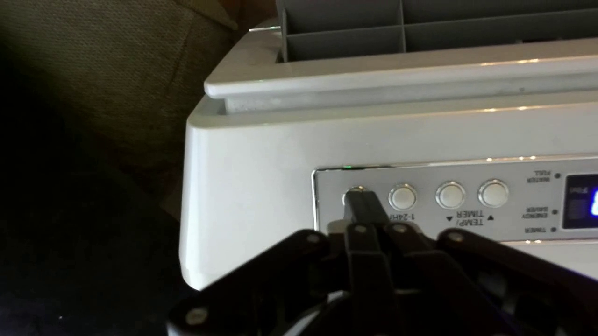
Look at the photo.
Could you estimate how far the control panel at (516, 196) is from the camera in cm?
18.4 centimeters

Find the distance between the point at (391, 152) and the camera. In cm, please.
18.6 centimeters

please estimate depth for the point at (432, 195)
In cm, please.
18.8 centimeters

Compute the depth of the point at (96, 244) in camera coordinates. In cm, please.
25.6 centimeters

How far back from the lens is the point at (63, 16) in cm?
28.6 centimeters

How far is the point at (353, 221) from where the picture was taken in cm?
14.0 centimeters

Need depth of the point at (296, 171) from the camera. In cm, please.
19.3 centimeters

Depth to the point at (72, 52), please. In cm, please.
29.7 centimeters

